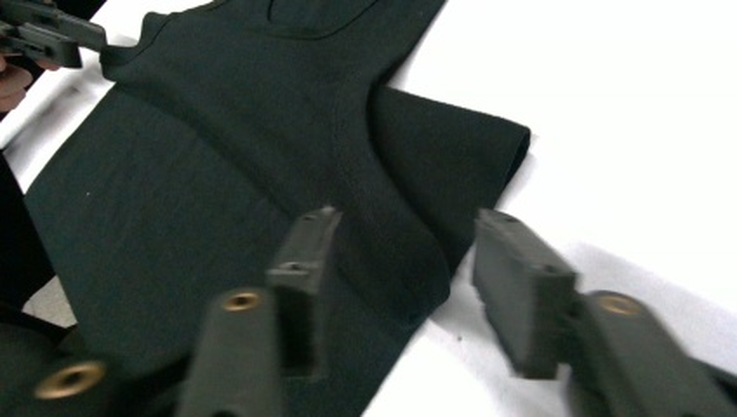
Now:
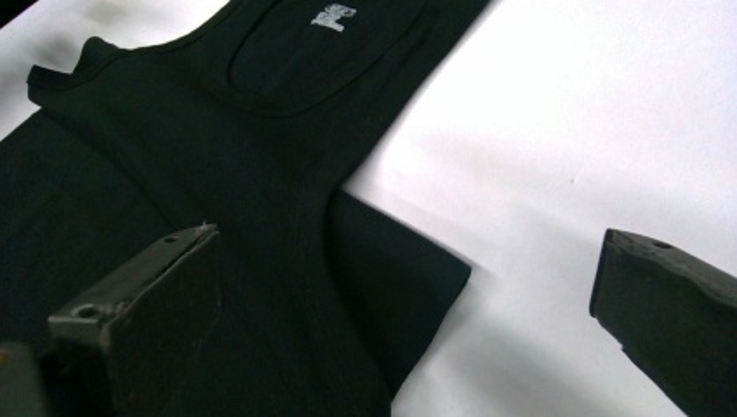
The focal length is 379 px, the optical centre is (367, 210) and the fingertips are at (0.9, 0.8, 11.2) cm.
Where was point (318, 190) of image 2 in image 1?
[360, 84]
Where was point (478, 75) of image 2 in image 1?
out of view
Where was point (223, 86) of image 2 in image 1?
[265, 23]
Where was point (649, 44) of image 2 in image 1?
out of view
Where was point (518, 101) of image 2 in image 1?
out of view
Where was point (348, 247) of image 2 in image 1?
[394, 134]
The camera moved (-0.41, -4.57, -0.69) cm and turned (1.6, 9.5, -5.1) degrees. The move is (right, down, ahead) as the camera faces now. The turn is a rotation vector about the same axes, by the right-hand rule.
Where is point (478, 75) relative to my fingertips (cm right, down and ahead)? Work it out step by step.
In image 1: out of view, so can't triangulate
Depth ≈ 20.6 cm
Right of the camera = (x - centre x) × depth / focal length = (478 - 367) × 20.6 / 379 = 6.0 cm
Down from the camera = (y - centre y) × depth / focal length = (75 - 210) × 20.6 / 379 = -7.3 cm
Offset = (right, down, depth) - fingertips = (6.0, -7.3, 20.6) - (0.9, 0.8, 11.2) = (5.1, -8.1, 9.4) cm
Between the fingers? no
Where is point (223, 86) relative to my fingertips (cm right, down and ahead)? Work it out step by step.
In image 1: (265, 23)
Lens distortion: small
Without the rotation = (265, 23) rotated by (-1.6, -9.5, 5.1) degrees = (214, 14)
Parallax in y = 14 - 86 = -72 px
Pixels from centre = 14 - 210 = -196 px
Depth = (focal length × move down - pixels from centre × move ahead) / parallax = (379 × (-4.57) - (-196) × (-0.69)) / (-72) = (-1732.03 - 135.24) / (-72) = -1867.27 / (-72) = 25.9 cm
Right of the camera = (x - centre x) × depth / focal length = (223 - 367) × 25.9 / 379 = -9.8 cm
Down from the camera = (y - centre y) × depth / focal length = (86 - 210) × 25.9 / 379 = -8.5 cm
Offset = (right, down, depth) - fingertips = (-9.8, -8.5, 25.9) - (0.9, 0.8, 11.2) = (-10.7, -9.3, 14.7) cm
Between the fingers? no
